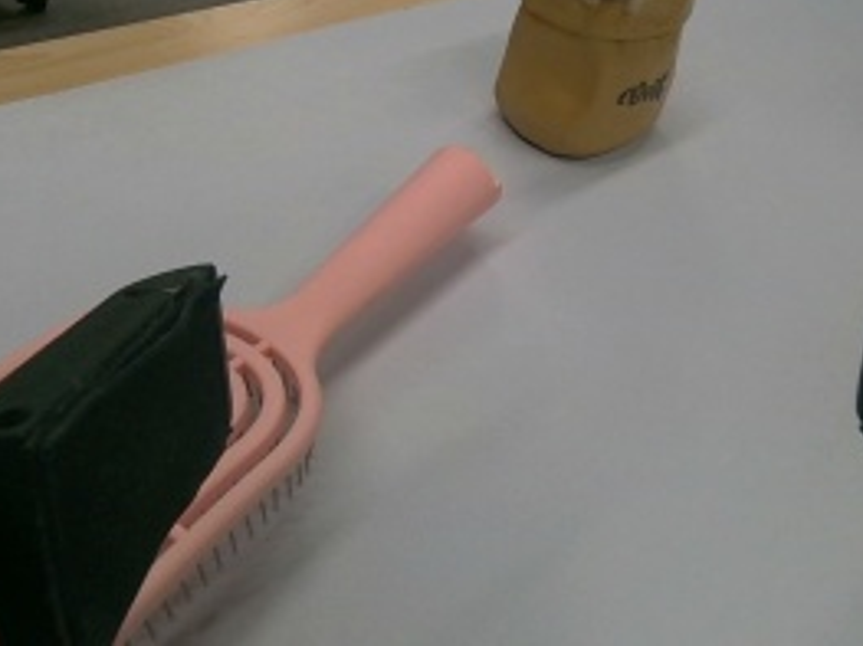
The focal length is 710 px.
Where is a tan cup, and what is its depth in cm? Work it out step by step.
Location: (589, 67)
Edge pixels: (514, 26), (673, 68)
Apparent span = √((673 − 514)² + (68 − 26)²) = 164 px
Actual span ≈ 7.4 cm
Distance from the camera = focal length × actual span ÷ apparent span = 710 × 7.4 ÷ 164 = 32.0 cm
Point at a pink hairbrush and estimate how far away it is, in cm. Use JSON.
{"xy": [277, 336], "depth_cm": 20.7}
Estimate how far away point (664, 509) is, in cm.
20.6
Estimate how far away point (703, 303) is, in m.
0.271
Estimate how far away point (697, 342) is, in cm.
25.6
